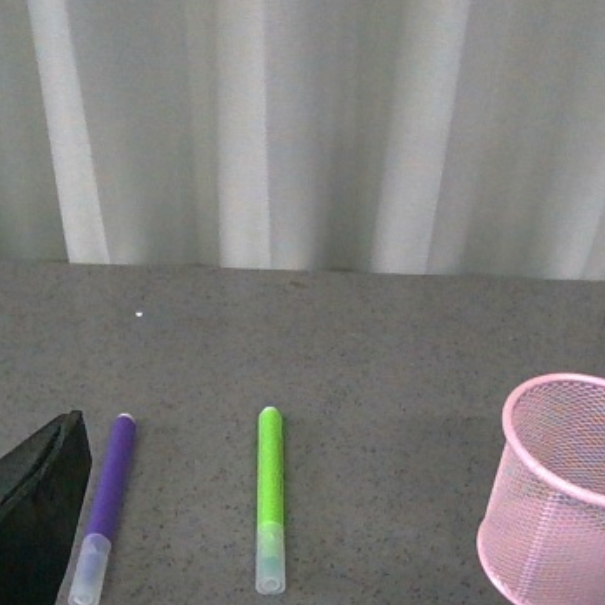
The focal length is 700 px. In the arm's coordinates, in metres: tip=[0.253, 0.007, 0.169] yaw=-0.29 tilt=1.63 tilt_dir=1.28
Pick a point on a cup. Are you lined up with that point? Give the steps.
Cup: pixel (569, 503)
Spot straight below the gripper: below the image
Error right in the image ≈ 0.119 m
Error up in the image ≈ 0.155 m
Image right, in the arm's axes = (cos(yaw), sin(yaw)) = (cos(-0.29), sin(-0.29)) = (0.958, -0.286)
Image up, in the arm's axes = (-sin(yaw), cos(yaw)) = (0.286, 0.958)
Move = error right × image right + error up × image up = 0.119 × (0.958, -0.286) + 0.155 × (0.286, 0.958) = (0.158, 0.114) m
New position = tip + move = (0.253, 0.007) + (0.158, 0.114) = (0.411, 0.121) m
Distance to move = √(0.158² + 0.114²) = 0.195 m
Lined up (within 0.02 m)? 0.195 ≥ 0.02, so no
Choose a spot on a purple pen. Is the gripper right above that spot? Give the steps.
Purple pen: pixel (99, 506)
Spot straight below the gripper: below the image
Error right in the image ≈ -0.117 m
Error up in the image ≈ 0.224 m
Image right, in the arm's axes = (cos(yaw), sin(yaw)) = (cos(-0.29), sin(-0.29)) = (0.958, -0.286)
Image up, in the arm's axes = (-sin(yaw), cos(yaw)) = (0.286, 0.958)
Move = error right × image right + error up × image up = -0.117 × (0.958, -0.286) + 0.224 × (0.286, 0.958) = (-0.048, 0.248) m
New position = tip + move = (0.253, 0.007) + (-0.048, 0.248) = (0.205, 0.255) m
Distance to move = √((-0.048)² + 0.248²) = 0.253 m
Lined up (within 0.02 m)? 0.253 ≥ 0.02, so no
